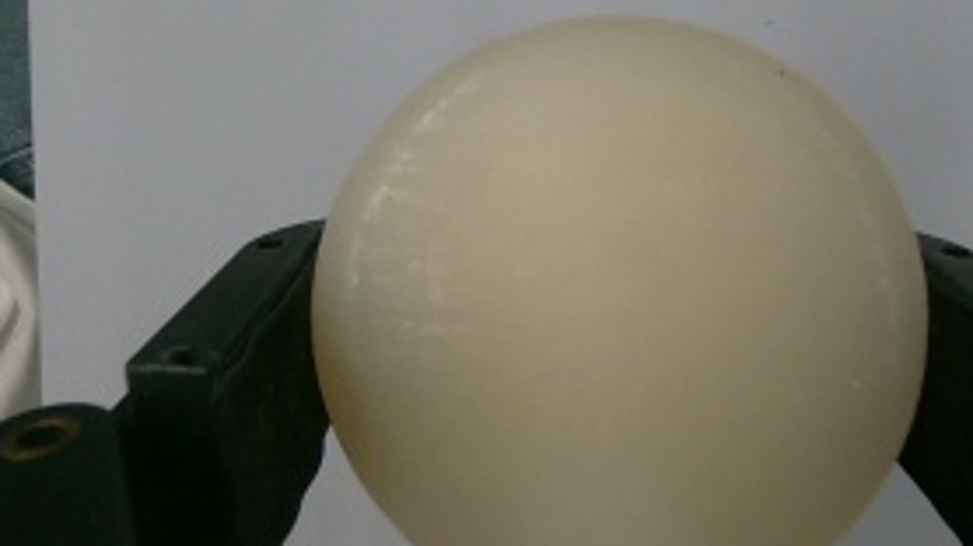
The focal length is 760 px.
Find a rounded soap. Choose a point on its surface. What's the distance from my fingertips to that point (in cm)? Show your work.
Where the fingertips would meet: pixel (583, 254), depth ≈ 11.2 cm
Rounded soap: pixel (621, 292), depth ≈ 7.1 cm
Forward = object depth - fingertip depth = 7.1 - 11.2 = -4.1 cm
Right of the fingertips ≈ 0.0 cm
Down from the fingertips ≈ 0.1 cm
Straight-line distance = √(forward² + right² + down²) = √((-4.1)² + 0.0² + 0.1²) = 4.1 cm
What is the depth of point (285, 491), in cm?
7.6
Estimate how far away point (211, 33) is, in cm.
17.9
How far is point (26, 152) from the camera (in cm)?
28.7
